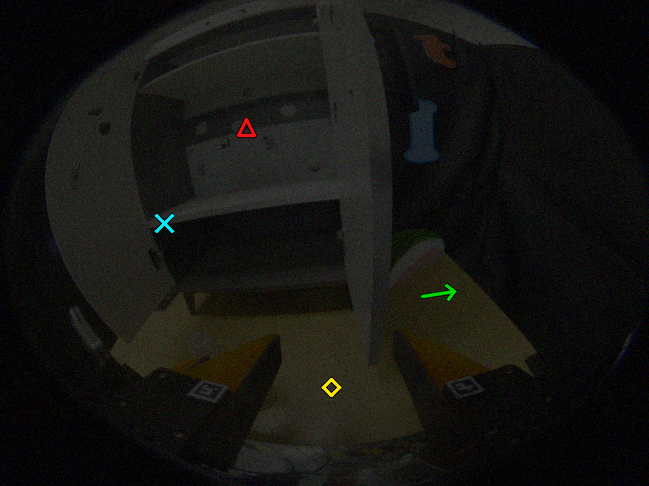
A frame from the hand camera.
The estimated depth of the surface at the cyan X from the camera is 40.2 cm.
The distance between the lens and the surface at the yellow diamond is 34.5 cm.
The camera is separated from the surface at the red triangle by 54.9 cm.
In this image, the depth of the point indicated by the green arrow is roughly 54.5 cm.
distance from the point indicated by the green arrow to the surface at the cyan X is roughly 80.7 cm
